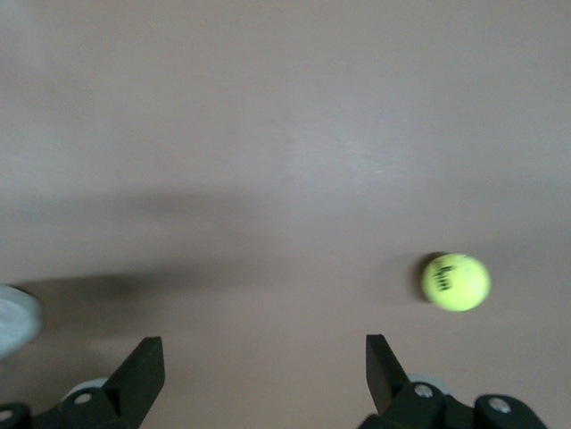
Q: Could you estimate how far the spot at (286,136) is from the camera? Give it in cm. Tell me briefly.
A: Somewhere near 40.7 cm.
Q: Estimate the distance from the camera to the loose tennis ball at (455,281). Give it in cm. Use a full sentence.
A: The camera is 38.7 cm from the loose tennis ball at (455,281).
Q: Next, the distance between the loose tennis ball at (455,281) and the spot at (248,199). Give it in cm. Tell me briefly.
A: Close to 25.5 cm.
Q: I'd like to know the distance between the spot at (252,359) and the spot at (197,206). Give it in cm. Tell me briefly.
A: 20.2 cm
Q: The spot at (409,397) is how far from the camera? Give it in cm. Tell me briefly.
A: Its depth is about 10.2 cm.
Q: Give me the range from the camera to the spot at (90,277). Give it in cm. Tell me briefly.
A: Estimated at 40.2 cm.
